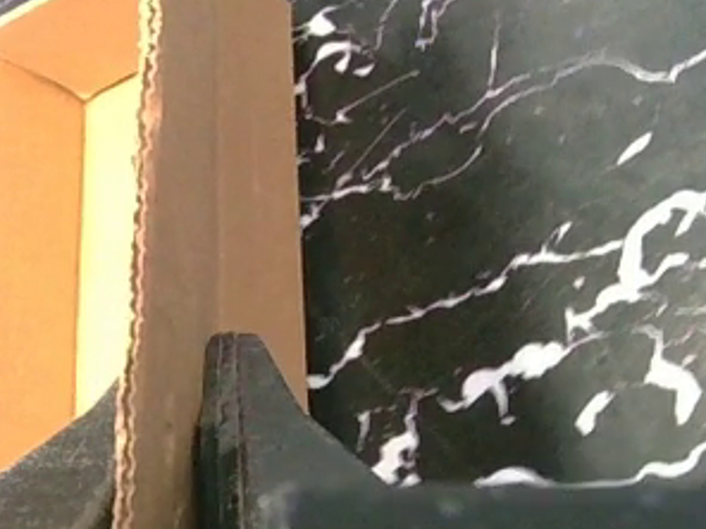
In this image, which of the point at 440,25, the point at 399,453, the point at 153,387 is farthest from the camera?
the point at 440,25

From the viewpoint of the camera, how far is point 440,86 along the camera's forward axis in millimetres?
281

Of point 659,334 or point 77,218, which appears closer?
point 659,334

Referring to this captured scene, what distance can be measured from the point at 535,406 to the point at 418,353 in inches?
1.39

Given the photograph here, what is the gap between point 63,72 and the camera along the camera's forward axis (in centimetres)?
31.4

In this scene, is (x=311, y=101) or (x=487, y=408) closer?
(x=487, y=408)

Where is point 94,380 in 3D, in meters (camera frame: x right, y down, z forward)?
(-0.083, 0.037, 0.295)

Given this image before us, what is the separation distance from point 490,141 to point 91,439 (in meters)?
0.19

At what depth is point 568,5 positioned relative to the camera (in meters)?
0.27

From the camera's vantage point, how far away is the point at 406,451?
26.3 cm

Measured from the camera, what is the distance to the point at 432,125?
0.28 metres

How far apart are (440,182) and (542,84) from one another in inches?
1.53

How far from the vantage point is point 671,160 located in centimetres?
24.9

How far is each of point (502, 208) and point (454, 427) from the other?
0.202 feet

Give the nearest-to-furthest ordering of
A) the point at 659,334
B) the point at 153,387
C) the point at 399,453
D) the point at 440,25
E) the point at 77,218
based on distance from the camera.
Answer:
1. the point at 153,387
2. the point at 659,334
3. the point at 399,453
4. the point at 440,25
5. the point at 77,218

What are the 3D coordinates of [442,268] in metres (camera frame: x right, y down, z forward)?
(0.025, 0.001, 0.269)

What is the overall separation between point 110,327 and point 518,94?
14.5 cm

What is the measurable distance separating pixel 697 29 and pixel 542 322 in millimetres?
86

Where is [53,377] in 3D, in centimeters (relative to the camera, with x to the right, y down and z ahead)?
(-9.6, 3.6, 29.3)

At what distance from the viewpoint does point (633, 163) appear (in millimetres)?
253

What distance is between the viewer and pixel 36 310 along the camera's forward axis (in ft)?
0.96

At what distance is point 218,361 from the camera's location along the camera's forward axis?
124mm
